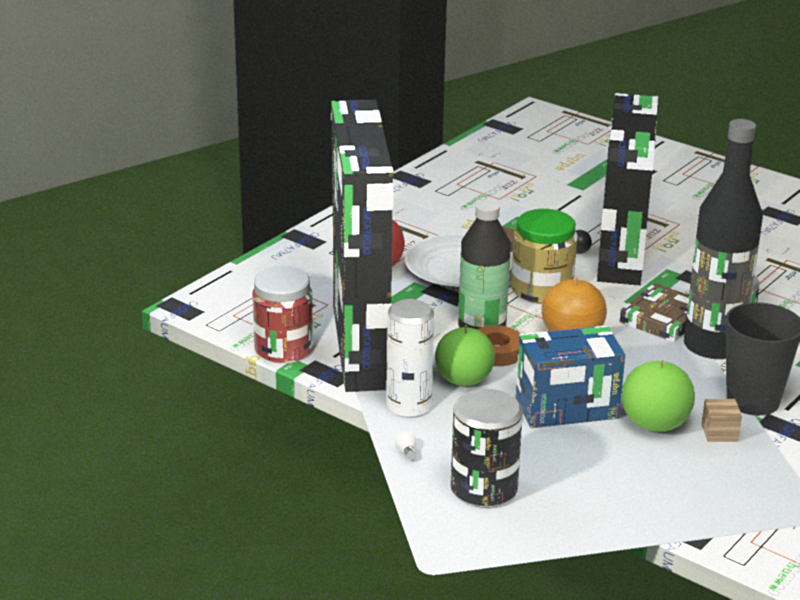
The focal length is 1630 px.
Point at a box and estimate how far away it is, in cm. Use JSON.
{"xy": [627, 189], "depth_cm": 211.5}
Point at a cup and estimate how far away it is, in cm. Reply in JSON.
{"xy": [759, 355], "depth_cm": 186.7}
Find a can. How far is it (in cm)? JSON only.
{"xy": [410, 357], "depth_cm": 186.0}
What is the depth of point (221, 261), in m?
3.98
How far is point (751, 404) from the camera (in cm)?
191.2
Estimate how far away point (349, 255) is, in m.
1.86
